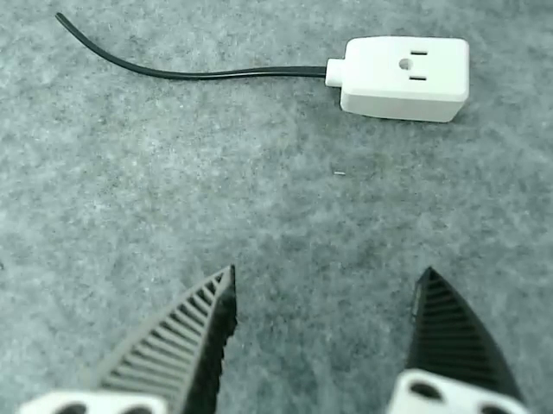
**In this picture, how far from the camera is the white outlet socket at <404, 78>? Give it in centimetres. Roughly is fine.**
about 16 cm

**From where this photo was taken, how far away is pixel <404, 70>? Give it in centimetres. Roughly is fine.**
about 16 cm

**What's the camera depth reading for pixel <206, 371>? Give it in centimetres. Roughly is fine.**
about 9 cm

